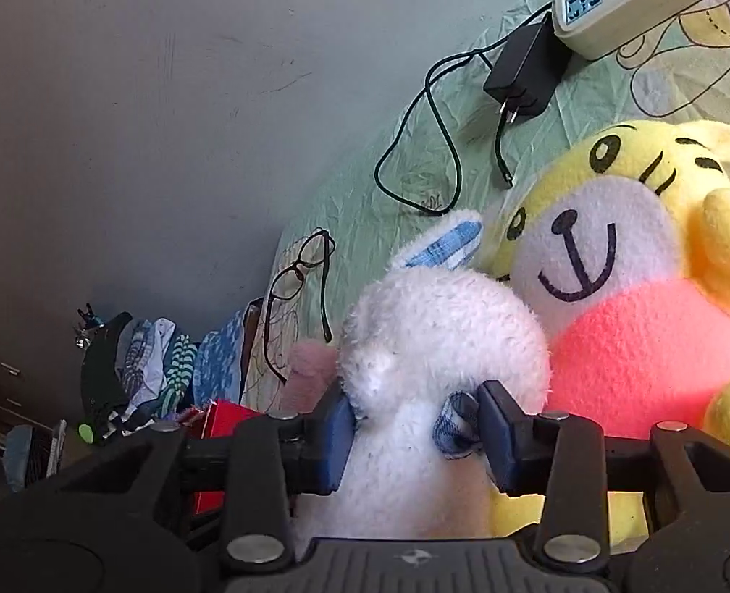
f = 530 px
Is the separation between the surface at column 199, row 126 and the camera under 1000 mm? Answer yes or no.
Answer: Yes.
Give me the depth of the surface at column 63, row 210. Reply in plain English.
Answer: I'd say 878 mm.
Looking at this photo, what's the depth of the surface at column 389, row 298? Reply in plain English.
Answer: The surface at column 389, row 298 sits about 144 mm away.
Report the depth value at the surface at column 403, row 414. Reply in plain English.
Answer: The camera is 129 mm from the surface at column 403, row 414.
